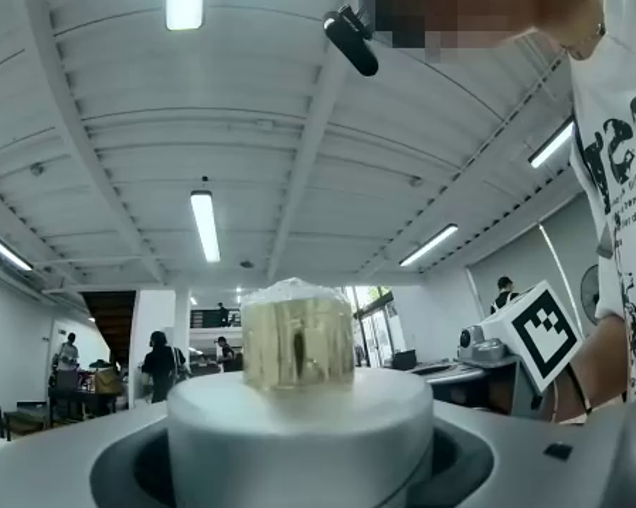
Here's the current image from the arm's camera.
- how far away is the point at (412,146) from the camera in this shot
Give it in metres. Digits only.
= 2.183
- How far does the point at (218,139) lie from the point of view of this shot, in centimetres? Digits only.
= 176.3
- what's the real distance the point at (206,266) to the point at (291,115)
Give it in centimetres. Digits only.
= 298.6
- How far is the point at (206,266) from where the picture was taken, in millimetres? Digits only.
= 3625
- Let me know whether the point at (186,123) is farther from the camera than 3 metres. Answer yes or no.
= no
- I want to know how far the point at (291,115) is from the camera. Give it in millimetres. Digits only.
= 1736
